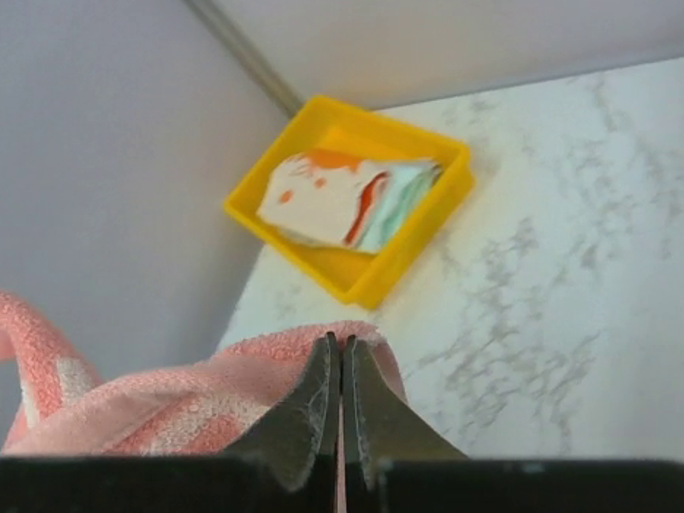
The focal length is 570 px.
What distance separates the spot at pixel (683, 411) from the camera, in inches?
Roughly 18.6 inches
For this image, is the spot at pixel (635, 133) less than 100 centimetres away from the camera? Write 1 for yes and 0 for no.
1
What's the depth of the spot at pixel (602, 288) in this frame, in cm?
Roughly 56.9 centimetres
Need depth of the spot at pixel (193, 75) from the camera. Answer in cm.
Roughly 89.5 centimetres
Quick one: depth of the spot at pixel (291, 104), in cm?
Roughly 103.3 centimetres
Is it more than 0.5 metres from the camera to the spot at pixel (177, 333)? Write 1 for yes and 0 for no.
1
